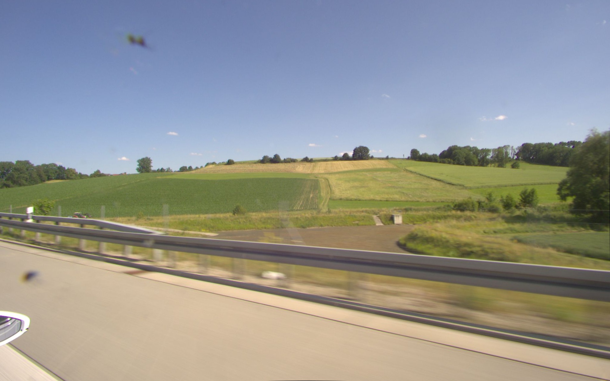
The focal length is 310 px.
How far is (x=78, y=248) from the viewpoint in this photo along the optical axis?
9.50 m

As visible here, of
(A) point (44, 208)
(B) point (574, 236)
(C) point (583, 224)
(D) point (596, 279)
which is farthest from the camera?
(C) point (583, 224)

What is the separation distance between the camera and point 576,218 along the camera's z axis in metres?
66.1

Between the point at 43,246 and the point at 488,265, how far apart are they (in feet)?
117

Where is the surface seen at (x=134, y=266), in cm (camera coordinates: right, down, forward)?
(-391, 154, 715)

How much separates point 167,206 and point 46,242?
4362 millimetres

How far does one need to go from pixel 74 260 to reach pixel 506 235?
195 ft

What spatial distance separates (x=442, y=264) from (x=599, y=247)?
1836 cm

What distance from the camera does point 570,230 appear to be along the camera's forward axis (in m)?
54.1

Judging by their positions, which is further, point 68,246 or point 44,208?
point 44,208

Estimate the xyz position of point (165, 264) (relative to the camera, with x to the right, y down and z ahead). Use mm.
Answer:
(-3231, 1500, 7180)

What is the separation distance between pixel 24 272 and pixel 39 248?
436 cm

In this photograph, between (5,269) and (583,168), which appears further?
(583,168)

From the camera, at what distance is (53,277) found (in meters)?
6.03

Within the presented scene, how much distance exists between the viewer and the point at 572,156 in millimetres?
65223

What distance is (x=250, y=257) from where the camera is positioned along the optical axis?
541 centimetres

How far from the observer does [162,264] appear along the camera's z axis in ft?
23.4

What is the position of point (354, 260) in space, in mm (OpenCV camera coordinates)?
(6541, 8183, 41488)

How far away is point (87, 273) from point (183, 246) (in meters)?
2.05

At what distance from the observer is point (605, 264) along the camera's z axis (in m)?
29.3

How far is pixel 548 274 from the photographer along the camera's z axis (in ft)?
78.5

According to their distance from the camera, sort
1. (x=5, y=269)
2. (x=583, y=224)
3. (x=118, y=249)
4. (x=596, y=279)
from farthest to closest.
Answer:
(x=583, y=224) → (x=596, y=279) → (x=118, y=249) → (x=5, y=269)

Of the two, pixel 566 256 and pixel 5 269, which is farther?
pixel 566 256
